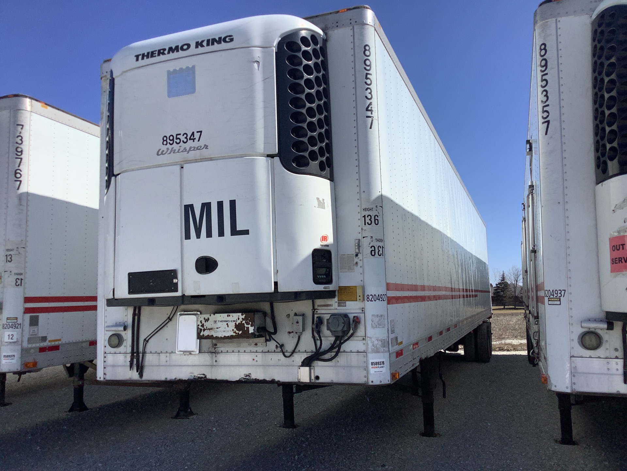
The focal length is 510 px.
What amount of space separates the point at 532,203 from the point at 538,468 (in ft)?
9.30

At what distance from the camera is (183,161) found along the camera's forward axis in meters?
4.12

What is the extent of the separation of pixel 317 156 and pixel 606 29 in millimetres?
2313

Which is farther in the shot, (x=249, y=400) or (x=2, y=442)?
(x=249, y=400)

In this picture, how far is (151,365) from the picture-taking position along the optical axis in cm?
446

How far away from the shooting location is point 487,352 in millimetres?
11414

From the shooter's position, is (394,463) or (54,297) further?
(54,297)

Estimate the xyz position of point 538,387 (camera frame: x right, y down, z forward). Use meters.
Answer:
(3.60, 2.43, 8.17)

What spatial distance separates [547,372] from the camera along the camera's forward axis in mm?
3906

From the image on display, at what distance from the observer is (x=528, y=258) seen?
8.23 m

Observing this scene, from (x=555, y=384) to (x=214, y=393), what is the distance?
5.61 meters

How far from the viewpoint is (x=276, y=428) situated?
5.93 meters

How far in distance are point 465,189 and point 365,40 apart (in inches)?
277

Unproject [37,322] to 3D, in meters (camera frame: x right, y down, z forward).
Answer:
(-3.54, 1.12, 6.54)

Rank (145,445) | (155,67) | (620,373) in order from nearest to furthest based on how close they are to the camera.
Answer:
(620,373) < (155,67) < (145,445)

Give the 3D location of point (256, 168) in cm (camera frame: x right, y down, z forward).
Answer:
(-44, -52, 394)

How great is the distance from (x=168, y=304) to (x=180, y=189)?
91 cm

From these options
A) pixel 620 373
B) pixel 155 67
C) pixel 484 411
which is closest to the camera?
pixel 620 373

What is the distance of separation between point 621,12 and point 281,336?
11.4 ft

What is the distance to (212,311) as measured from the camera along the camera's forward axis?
4.27 metres

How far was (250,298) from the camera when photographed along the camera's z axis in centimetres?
384

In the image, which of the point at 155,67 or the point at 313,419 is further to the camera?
the point at 313,419

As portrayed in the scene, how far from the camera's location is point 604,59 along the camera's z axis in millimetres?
3725
